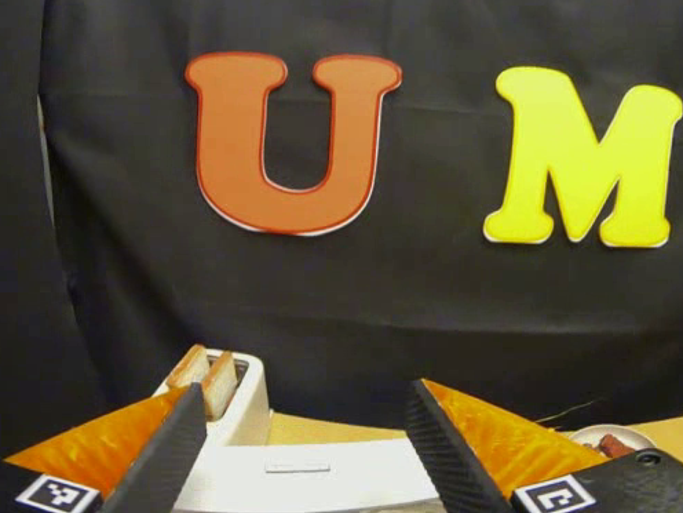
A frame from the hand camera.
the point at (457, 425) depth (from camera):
122 mm
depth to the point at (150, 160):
623 mm
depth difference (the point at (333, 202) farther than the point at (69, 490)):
572 mm
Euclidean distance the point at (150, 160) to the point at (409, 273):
443 mm
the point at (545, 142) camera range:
585 mm
